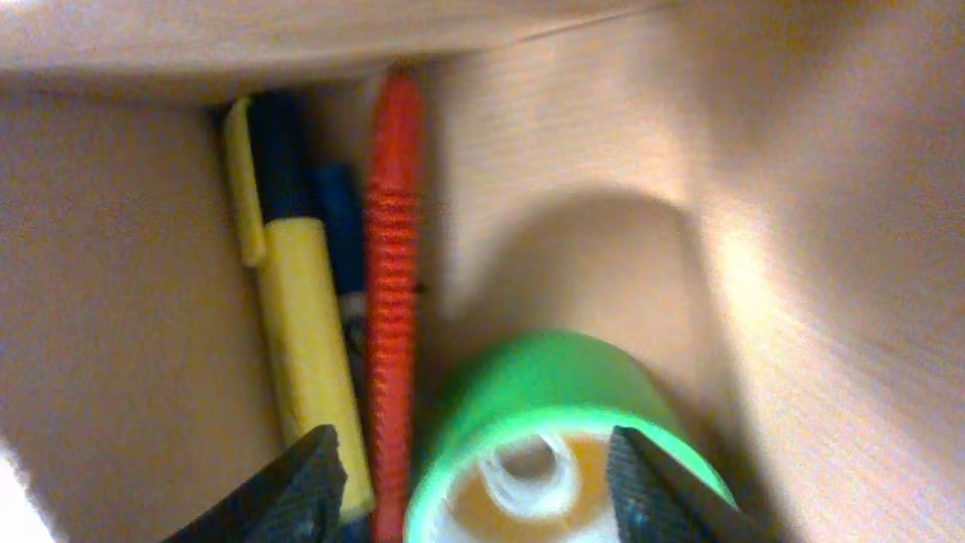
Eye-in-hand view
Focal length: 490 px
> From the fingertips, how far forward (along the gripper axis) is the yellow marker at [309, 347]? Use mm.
33
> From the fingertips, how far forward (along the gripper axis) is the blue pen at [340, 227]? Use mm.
60
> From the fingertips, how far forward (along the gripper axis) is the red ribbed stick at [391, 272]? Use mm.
45
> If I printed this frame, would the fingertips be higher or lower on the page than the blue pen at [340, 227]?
Lower
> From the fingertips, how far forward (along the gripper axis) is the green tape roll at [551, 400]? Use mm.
28
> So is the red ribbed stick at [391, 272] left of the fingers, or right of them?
left
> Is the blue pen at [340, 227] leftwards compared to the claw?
Yes
